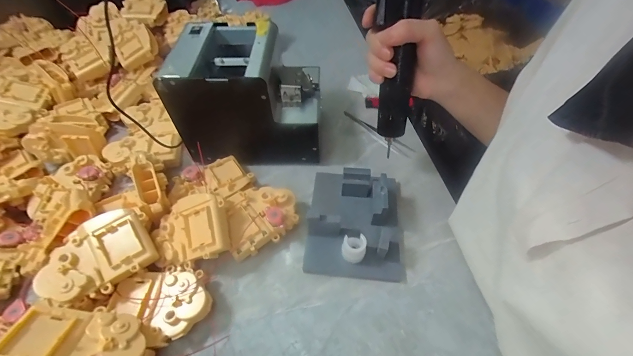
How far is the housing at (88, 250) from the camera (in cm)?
30.0
